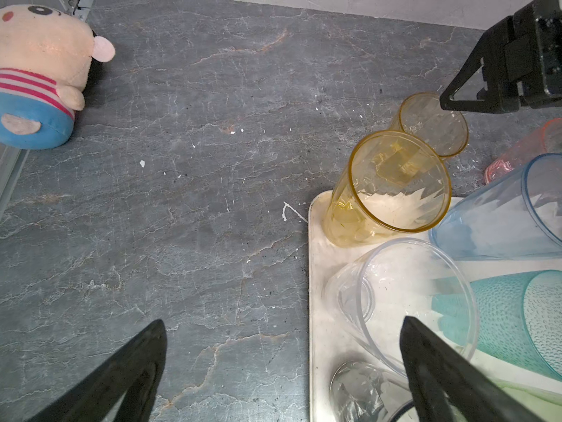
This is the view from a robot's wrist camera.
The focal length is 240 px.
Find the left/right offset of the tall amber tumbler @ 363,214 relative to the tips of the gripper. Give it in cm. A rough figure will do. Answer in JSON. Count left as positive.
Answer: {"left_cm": -6}
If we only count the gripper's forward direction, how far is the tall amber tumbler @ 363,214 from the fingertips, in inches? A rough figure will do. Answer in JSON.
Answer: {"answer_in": 4}
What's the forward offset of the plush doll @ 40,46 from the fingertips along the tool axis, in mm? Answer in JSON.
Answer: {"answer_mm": 265}
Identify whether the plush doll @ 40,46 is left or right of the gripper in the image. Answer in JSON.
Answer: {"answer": "left"}
